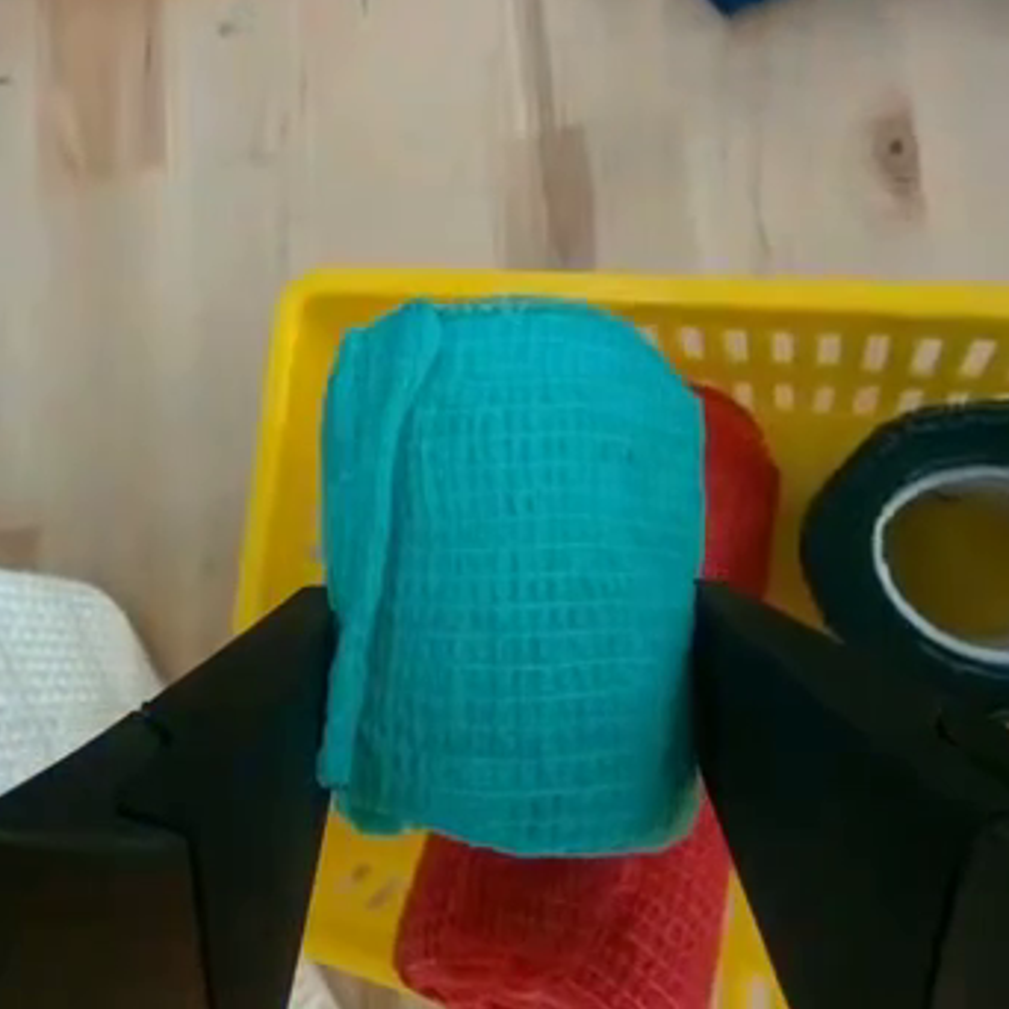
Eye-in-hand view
depth of the red roll at column 535, row 933
A: 6.4 cm
B: 11.7 cm
Answer: B
The teal bandage roll at column 514, row 511: how wide?
A: 18.0 cm
B: 38.1 cm
C: 4.0 cm
D: 8.5 cm
Answer: C
The teal bandage roll at column 514, row 511 — depth?
A: 10.4 cm
B: 5.4 cm
Answer: A
